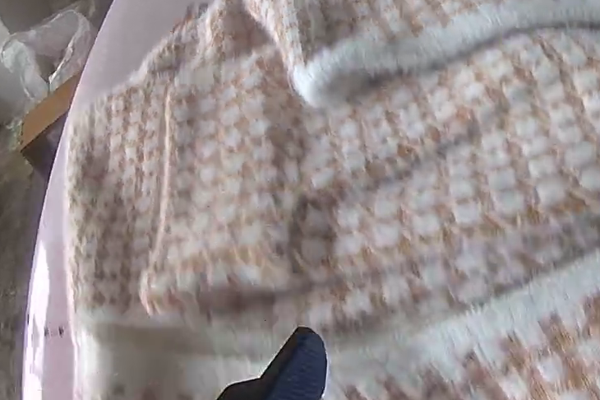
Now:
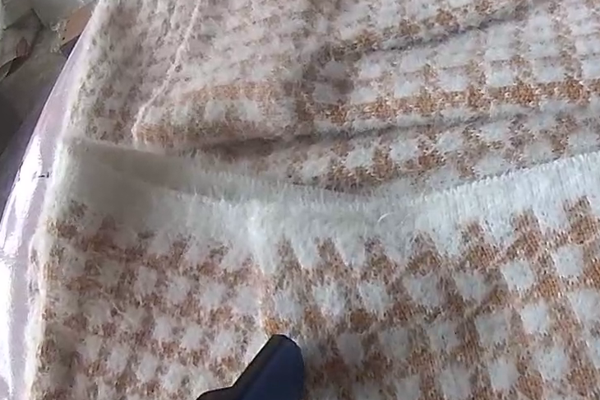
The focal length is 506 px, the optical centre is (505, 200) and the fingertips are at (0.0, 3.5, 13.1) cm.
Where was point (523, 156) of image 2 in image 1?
[499, 279]
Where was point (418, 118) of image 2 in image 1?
[401, 259]
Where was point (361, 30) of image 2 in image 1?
[331, 175]
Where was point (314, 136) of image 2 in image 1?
[312, 285]
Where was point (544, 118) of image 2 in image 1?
[512, 242]
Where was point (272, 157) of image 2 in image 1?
[278, 307]
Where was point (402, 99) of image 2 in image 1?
[384, 246]
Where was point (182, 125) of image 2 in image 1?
[189, 291]
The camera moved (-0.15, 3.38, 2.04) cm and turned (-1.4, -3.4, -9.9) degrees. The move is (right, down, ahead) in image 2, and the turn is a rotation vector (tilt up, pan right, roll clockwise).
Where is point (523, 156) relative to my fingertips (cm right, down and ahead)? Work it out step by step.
Match in image 1: (499, 279)
Lens distortion: small
Corrected for the turn = (499, 279) rotated by (1.4, 3.4, 9.9) degrees = (516, 267)
Parallax in y = 267 − 156 = 111 px
Pixels from centre = 267 − 200 = 67 px
Depth = (focal length × move down − pixels from centre × move ahead) / parallax = (506 × 3.38 − 67 × 2.04) / 111 = (1710.28 − 136.68) / 111 = 1573.6 / 111 = 14.2 cm
Right of the camera = (x − centre x) × depth / focal length = (523 − 505) × 14.2 / 506 = 0.5 cm
Down from the camera = (y − centre y) × depth / focal length = (156 − 200) × 14.2 / 506 = -1.2 cm
Offset = (right, down, depth) − fingertips = (0.5, -1.2, 14.2) − (0.0, 3.5, 13.1) = (0.5, -4.7, 1.1) cm
Between the fingers? no
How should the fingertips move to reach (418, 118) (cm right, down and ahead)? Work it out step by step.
Match in image 1: (401, 259)
Lens distortion: small
Corrected for the turn = (401, 259) rotated by (1.4, 3.4, 9.9) degrees = (425, 230)
Parallax in y = 230 − 118 = 112 px
Pixels from centre = 230 − 200 = 30 px
Depth = (focal length × move down − pixels from centre × move ahead) / parallax = (506 × 3.38 − 30 × 2.04) / 112 = (1710.28 − 61.2) / 112 = 1649.08 / 112 = 14.7 cm
Right of the camera = (x − centre x) × depth / focal length = (418 − 505) × 14.7 / 506 = -2.5 cm
Down from the camera = (y − centre y) × depth / focal length = (118 − 200) × 14.7 / 506 = -2.4 cm
Offset = (right, down, depth) − fingertips = (-2.5, -2.4, 14.7) − (0.0, 3.5, 13.1) = (-2.5, -5.9, 1.6) cm
Between the fingers? no
